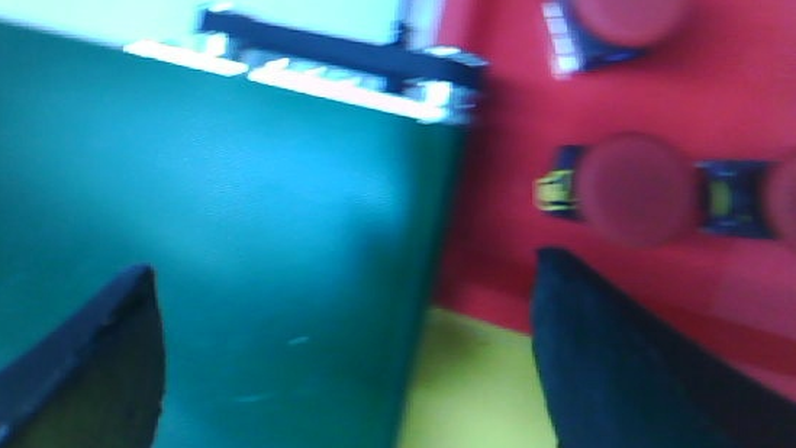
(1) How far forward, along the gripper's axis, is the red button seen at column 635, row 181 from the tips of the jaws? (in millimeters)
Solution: Around 113 mm
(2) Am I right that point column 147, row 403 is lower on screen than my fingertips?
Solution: Yes
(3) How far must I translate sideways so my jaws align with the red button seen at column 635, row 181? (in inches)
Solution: Right 4 in
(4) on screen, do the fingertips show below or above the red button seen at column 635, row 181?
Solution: Below
